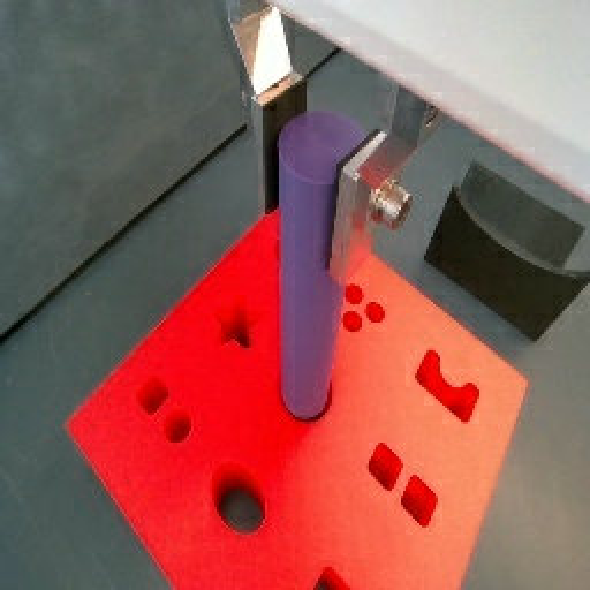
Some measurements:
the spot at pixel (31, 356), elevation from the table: 0 inches.
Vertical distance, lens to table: 11 inches.
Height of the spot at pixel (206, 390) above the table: 2 inches.
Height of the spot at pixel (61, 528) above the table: 0 inches.
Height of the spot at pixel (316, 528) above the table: 2 inches.
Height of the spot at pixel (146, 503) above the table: 2 inches.
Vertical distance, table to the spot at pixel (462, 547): 2 inches.
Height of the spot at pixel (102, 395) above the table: 2 inches.
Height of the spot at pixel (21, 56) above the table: 4 inches.
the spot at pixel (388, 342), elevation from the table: 2 inches.
